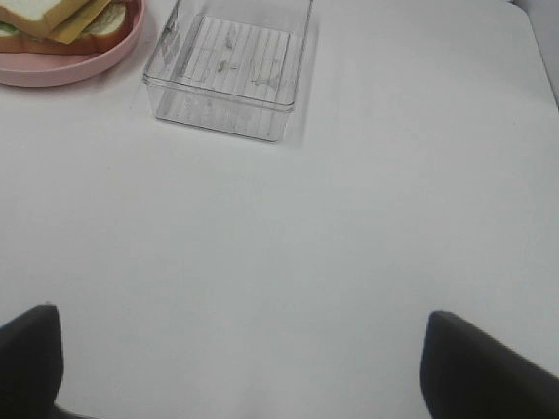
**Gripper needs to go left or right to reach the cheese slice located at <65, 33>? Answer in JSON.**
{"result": "left"}

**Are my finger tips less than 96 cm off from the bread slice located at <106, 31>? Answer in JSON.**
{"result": true}

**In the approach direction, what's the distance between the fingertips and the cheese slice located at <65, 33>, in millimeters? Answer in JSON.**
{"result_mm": 393}

